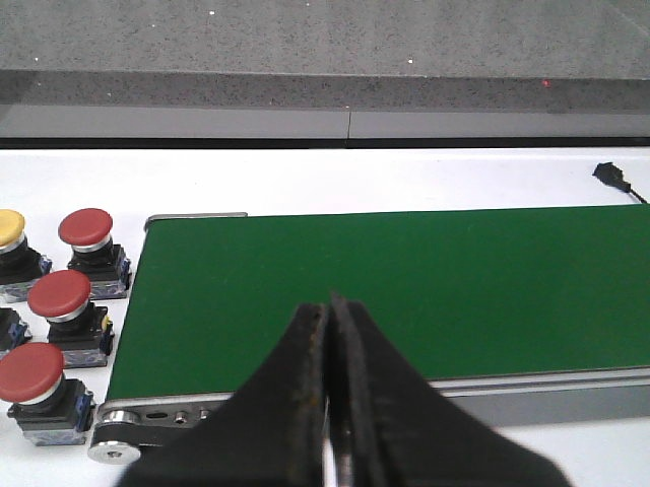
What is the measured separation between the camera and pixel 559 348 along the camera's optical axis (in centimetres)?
32.3

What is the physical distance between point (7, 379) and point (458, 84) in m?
0.471

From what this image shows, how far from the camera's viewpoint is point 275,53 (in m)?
0.548

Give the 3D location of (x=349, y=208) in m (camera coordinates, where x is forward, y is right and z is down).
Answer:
(0.513, 0.025, -0.013)

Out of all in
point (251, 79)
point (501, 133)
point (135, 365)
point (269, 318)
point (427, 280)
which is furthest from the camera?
point (501, 133)

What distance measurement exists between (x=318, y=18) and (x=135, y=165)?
285 millimetres

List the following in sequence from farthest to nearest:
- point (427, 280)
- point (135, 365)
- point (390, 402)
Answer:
point (427, 280)
point (135, 365)
point (390, 402)

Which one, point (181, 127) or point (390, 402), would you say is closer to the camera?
point (390, 402)

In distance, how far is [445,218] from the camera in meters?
0.407

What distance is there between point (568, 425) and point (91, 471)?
0.324m

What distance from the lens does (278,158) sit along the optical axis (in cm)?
57.0

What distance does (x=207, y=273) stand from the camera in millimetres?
356

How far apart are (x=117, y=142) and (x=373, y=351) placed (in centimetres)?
55.5

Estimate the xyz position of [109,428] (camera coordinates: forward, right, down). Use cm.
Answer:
(27.3, -11.8, 11.3)

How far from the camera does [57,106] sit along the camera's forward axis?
53.4cm

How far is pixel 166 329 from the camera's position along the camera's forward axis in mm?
322

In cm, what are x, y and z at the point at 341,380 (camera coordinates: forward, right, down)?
(9.9, 0.3, 3.2)

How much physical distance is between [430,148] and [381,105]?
0.088m

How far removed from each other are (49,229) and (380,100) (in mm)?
357

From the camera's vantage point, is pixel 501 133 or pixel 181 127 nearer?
pixel 181 127

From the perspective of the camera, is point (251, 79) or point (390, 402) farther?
point (251, 79)

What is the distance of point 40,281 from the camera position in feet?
1.105

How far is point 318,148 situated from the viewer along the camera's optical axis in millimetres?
589
